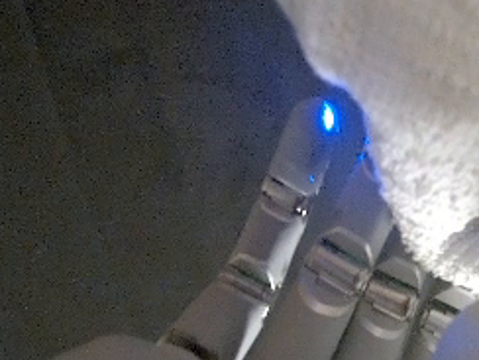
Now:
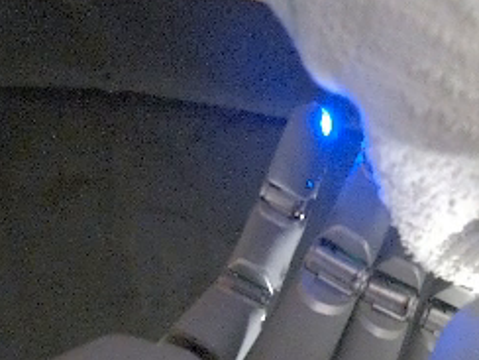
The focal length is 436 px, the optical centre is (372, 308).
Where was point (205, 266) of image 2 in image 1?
[246, 134]
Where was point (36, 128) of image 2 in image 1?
[68, 1]
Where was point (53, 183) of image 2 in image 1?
[94, 59]
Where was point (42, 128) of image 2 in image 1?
[73, 0]
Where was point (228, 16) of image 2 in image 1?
out of view
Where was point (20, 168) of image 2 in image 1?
[61, 46]
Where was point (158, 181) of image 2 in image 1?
[189, 45]
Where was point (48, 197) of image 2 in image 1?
[91, 75]
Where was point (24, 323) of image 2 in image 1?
[93, 206]
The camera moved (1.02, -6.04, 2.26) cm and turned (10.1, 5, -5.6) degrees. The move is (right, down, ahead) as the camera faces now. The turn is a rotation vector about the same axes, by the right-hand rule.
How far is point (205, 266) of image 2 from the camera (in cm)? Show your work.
In image 1: (246, 134)
Lens distortion: small, but non-square pixels can throw off triangulation
Estimated depth ≈ 42.2 cm
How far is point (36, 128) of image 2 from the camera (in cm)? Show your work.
In image 1: (68, 1)
Lens distortion: small, but non-square pixels can throw off triangulation
Estimated depth ≈ 35.6 cm
